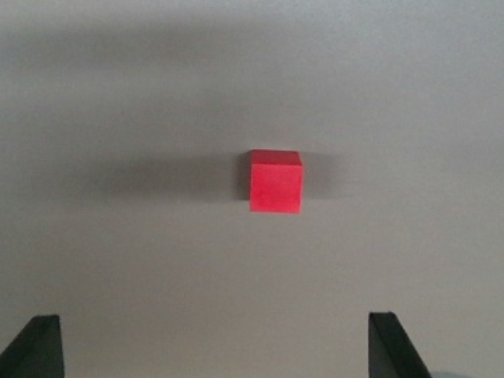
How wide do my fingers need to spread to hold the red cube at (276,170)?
roughly 3.5 cm
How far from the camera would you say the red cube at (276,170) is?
roughly 35.5 cm
